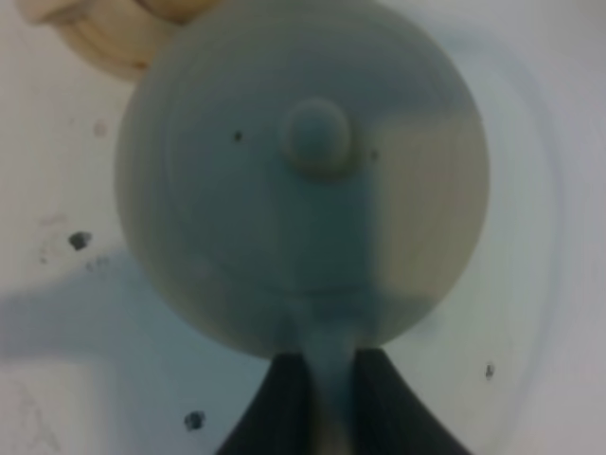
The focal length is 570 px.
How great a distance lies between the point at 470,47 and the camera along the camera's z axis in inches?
10.72

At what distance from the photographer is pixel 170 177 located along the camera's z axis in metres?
0.18

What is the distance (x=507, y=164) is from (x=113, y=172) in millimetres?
199

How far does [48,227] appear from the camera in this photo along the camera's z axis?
0.18 m

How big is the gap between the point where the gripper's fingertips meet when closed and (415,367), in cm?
16.8

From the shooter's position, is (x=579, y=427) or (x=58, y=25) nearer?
(x=58, y=25)

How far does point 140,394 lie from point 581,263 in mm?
262

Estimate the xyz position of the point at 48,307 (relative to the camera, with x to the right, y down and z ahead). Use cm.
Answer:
(-8.2, 2.5, 18.6)

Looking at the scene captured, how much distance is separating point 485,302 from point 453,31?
0.14m

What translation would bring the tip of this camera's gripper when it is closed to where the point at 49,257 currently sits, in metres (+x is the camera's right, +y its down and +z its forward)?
(-0.085, -0.022, 0.065)

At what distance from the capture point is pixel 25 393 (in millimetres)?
186

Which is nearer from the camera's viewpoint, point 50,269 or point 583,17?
point 50,269

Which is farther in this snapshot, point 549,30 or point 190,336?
point 549,30

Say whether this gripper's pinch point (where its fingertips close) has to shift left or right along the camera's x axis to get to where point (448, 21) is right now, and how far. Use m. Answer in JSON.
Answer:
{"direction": "right", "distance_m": 0.063}

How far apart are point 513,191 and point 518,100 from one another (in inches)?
1.81

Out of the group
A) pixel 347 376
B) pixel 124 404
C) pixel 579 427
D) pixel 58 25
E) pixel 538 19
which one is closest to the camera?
pixel 347 376

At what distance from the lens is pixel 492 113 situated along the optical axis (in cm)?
28.5

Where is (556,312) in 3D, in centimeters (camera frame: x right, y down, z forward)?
(14.6, 4.7, 33.1)

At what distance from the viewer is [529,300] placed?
317mm

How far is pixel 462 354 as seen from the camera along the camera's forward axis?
0.961 feet

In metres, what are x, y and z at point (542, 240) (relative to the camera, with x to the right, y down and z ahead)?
(0.133, 0.005, 0.317)

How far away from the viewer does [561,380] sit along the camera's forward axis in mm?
340

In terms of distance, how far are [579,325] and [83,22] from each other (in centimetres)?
31.2

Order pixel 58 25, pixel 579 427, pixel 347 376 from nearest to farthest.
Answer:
pixel 347 376 < pixel 58 25 < pixel 579 427

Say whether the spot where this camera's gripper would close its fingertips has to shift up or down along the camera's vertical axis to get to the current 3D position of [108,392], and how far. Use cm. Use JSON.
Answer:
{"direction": "down", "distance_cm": 2.6}

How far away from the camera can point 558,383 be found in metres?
0.34

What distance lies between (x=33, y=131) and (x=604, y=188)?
1.017 feet
